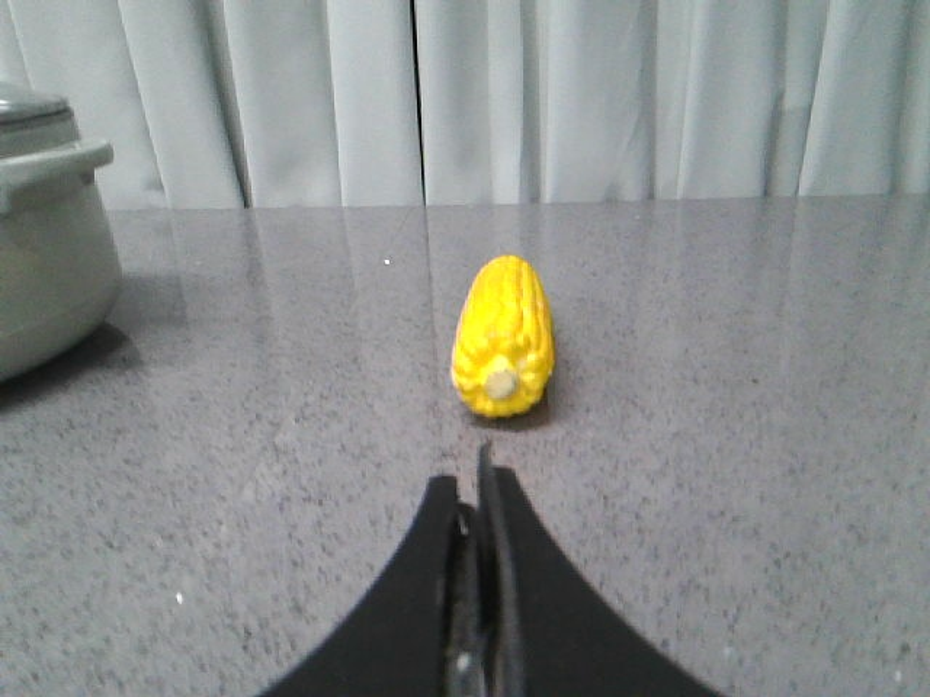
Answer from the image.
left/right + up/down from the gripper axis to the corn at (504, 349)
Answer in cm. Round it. Move 2 centimetres to the right and 5 centimetres down.
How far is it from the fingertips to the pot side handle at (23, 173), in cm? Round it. About 33 centimetres straight-line.
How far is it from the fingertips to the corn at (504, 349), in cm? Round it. About 21 centimetres straight-line.
